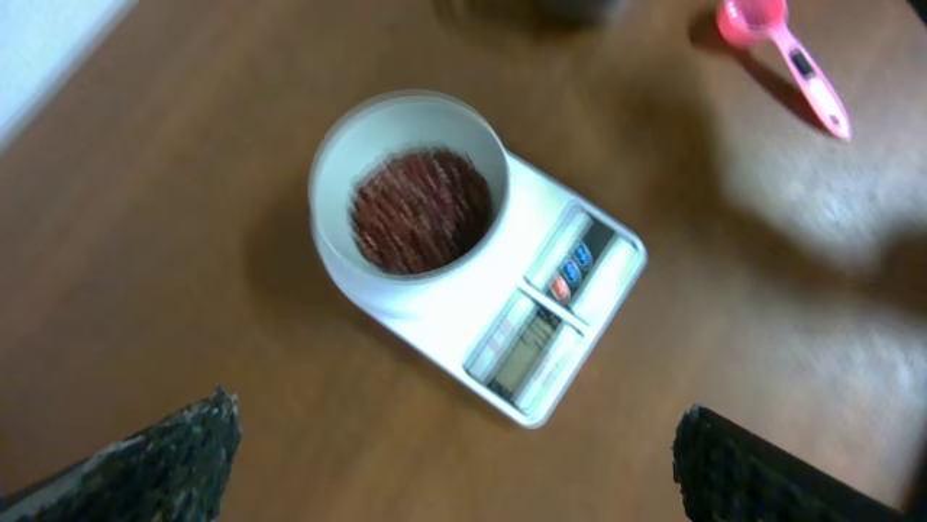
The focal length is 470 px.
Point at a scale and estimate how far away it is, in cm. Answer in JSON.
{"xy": [513, 347], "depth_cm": 31.9}
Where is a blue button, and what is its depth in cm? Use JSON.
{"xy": [584, 255], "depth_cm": 33.2}
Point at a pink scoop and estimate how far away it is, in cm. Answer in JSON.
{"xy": [758, 21], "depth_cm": 37.6}
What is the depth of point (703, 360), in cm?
32.7
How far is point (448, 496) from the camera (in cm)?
31.8
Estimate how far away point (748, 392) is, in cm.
32.0
